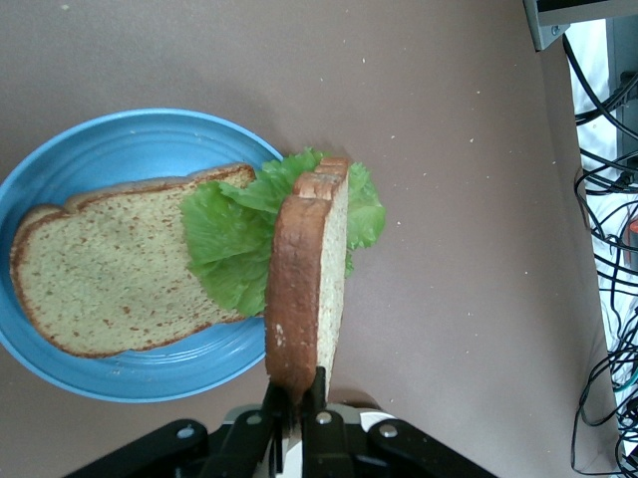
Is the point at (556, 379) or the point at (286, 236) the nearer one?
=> Depth-wise, of the point at (556, 379) and the point at (286, 236), the nearer is the point at (286, 236).
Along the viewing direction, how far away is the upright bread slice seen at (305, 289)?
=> The upright bread slice seen at (305, 289) lies at roughly 12.5 centimetres from the camera.
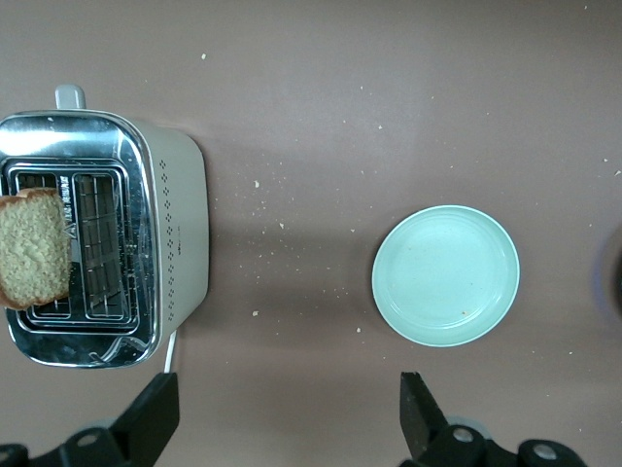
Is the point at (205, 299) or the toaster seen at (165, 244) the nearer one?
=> Depth-wise, of the point at (205, 299) and the toaster seen at (165, 244), the nearer is the toaster seen at (165, 244).
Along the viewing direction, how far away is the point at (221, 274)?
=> The point at (221, 274) lies at roughly 54.0 centimetres from the camera.
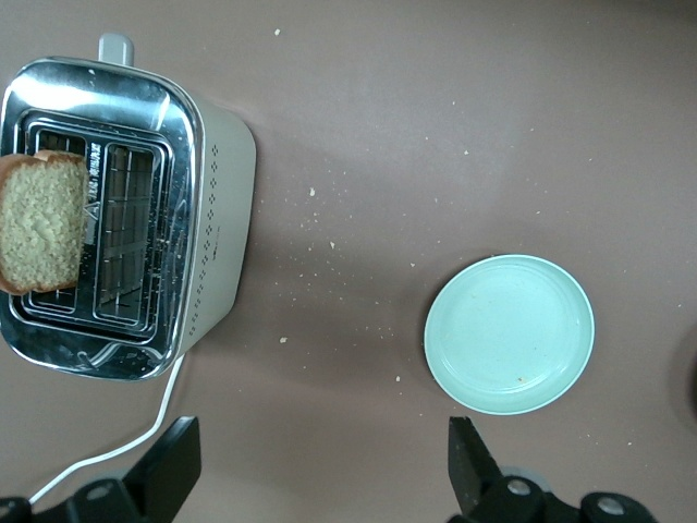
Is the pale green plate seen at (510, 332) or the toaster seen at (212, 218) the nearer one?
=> Depth-wise, of the pale green plate seen at (510, 332) and the toaster seen at (212, 218), the nearer is the toaster.
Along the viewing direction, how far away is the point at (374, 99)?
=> The point at (374, 99) lies at roughly 47.2 centimetres from the camera.
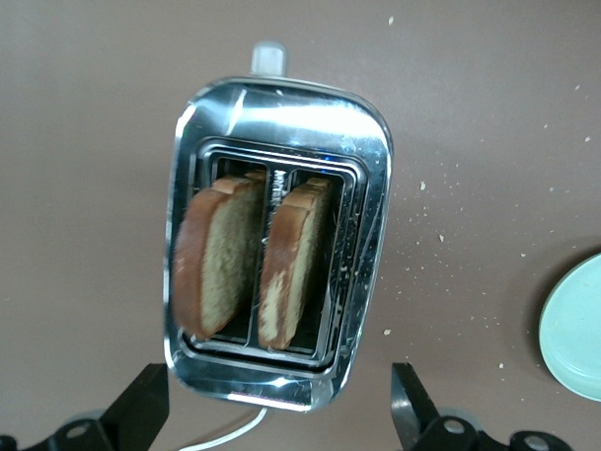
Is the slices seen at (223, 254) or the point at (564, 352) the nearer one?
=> Depth-wise, of the slices seen at (223, 254) and the point at (564, 352), the nearer is the slices seen at (223, 254).
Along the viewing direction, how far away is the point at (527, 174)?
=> The point at (527, 174) lies at roughly 42.2 centimetres from the camera.
